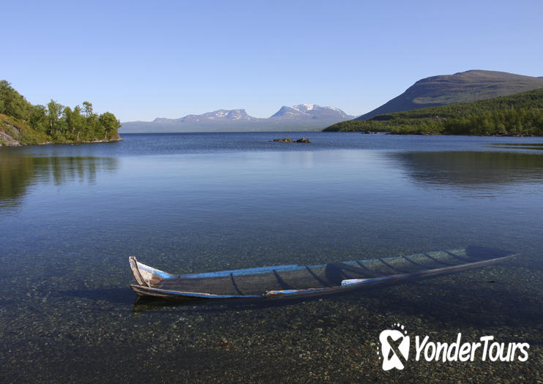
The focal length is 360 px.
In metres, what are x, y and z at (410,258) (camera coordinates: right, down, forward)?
(5.79, 2.78, 14.90)

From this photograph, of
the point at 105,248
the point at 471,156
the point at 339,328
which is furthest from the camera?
the point at 471,156

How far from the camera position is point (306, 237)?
18.4 metres

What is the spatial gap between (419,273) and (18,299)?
46.3 ft

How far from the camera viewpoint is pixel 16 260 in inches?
613

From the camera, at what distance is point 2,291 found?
12484 millimetres

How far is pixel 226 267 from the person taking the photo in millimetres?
14508

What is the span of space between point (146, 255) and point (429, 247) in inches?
513

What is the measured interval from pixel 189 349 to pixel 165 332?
119 cm

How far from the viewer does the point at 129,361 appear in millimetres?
8797

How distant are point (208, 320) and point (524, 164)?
59.5 metres

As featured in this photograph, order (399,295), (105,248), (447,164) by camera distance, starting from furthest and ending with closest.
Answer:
1. (447,164)
2. (105,248)
3. (399,295)

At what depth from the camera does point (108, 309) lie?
446 inches

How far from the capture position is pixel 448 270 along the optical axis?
1389 cm

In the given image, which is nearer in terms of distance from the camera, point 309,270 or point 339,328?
point 339,328

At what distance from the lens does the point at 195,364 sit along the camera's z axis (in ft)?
28.4

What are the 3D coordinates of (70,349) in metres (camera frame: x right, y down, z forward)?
(-5.24, 4.10, 9.31)

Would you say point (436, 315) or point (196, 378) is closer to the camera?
point (196, 378)

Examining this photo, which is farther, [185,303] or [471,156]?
[471,156]

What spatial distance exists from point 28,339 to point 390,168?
160 feet

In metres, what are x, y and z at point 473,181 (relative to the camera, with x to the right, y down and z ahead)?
(21.74, -1.18, 38.34)

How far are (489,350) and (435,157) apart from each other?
67.0m

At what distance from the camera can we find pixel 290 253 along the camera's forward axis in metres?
16.1
